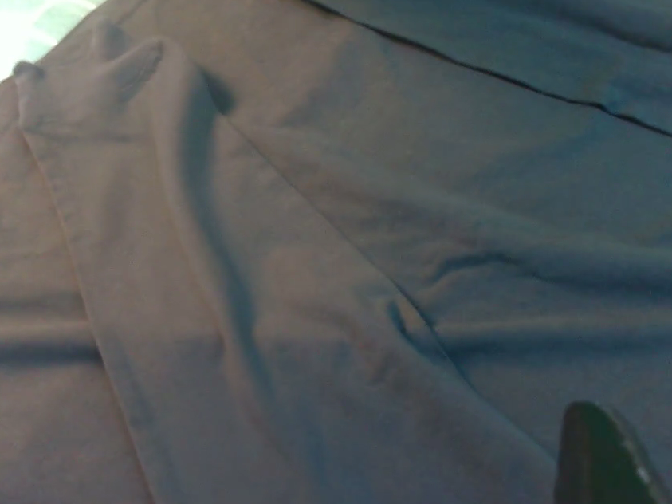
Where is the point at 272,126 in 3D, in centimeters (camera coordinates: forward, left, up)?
(46.3, 4.0, 7.9)

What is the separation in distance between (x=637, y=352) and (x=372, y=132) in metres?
0.20

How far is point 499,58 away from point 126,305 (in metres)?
0.27

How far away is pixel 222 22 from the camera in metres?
0.53

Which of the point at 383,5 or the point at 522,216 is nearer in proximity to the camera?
the point at 522,216

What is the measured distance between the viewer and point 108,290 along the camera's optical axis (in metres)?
0.42

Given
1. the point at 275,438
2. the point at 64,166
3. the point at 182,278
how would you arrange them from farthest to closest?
the point at 64,166 → the point at 182,278 → the point at 275,438

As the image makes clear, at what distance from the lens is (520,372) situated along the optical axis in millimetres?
350

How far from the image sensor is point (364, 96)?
468 millimetres

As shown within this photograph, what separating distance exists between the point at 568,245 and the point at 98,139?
306 millimetres

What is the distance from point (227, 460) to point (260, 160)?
0.19 metres

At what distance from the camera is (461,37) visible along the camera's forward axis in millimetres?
477

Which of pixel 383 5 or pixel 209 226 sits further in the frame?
pixel 383 5

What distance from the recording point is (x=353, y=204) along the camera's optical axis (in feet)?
1.38

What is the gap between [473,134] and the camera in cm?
43.4

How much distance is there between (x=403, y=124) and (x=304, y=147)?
0.06m

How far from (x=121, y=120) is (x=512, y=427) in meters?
0.32

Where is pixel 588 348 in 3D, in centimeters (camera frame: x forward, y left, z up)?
(35.0, -12.5, -4.8)

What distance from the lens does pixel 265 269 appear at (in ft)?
1.33

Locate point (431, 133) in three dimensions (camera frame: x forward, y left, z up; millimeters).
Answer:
(440, -58, 72)

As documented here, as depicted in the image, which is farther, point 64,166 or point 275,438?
point 64,166

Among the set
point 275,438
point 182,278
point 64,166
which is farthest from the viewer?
point 64,166

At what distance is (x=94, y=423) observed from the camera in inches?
14.79
